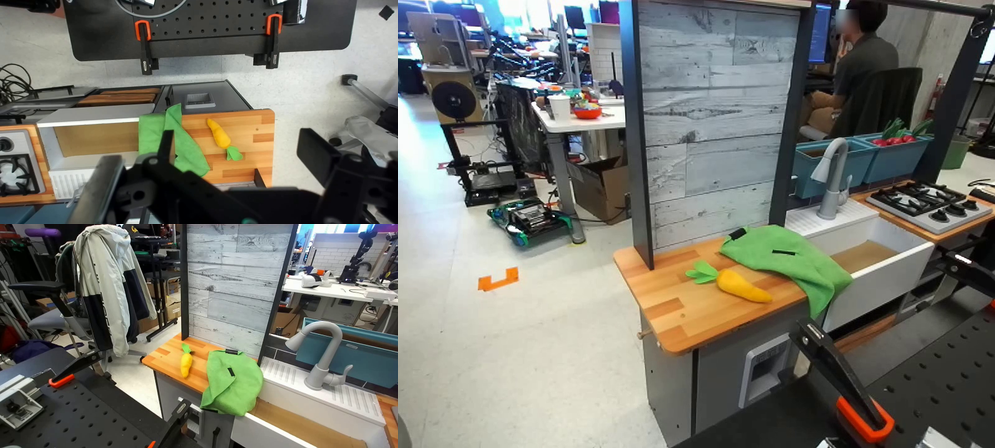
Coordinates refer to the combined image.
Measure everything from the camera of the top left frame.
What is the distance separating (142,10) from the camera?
477 mm

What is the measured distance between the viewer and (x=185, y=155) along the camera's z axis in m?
0.715

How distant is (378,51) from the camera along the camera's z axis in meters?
1.179

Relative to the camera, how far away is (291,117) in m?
1.297

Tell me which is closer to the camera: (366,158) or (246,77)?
(366,158)

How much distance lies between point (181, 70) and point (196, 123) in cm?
56.6

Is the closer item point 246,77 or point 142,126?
point 142,126

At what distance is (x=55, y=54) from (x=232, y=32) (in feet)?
3.481

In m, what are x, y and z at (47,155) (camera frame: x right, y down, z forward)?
(-0.504, 0.143, 0.760)

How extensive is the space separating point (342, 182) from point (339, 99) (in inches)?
54.40

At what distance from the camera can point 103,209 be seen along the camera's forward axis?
8.2 cm

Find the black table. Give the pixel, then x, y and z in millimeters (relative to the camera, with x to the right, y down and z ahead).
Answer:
[211,47], at (29, -144, 499)

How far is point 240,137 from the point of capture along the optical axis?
0.722 meters

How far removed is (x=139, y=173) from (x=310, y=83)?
1.304 metres

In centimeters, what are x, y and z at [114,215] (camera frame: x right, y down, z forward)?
(-3.2, 3.9, 8.7)

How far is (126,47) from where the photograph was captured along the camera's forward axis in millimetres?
514

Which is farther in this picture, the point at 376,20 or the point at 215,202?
the point at 376,20

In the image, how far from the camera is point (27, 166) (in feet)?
2.433
